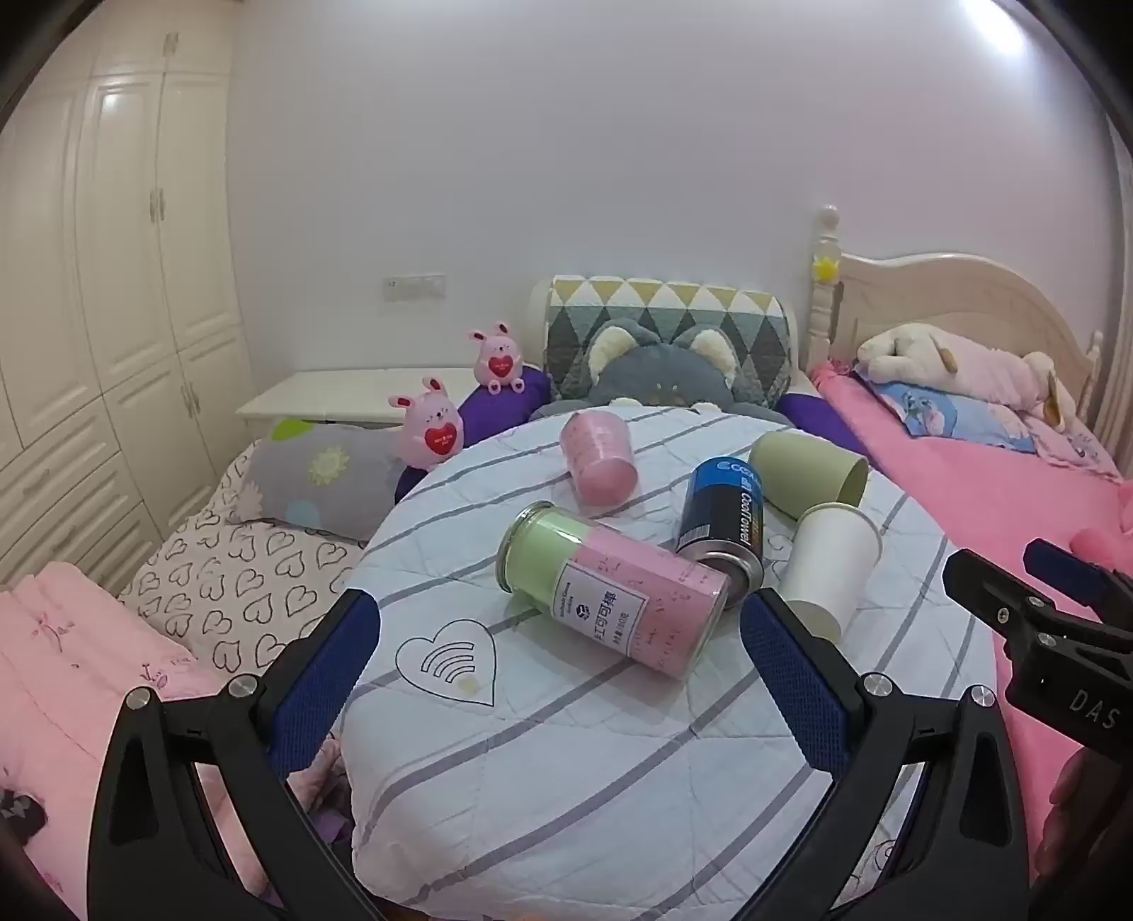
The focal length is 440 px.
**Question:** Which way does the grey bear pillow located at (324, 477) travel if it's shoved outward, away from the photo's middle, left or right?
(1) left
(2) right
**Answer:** 1

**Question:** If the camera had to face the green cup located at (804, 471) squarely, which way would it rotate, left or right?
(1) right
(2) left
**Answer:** 1

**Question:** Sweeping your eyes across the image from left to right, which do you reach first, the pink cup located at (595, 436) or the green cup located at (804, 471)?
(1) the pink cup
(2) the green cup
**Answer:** 1

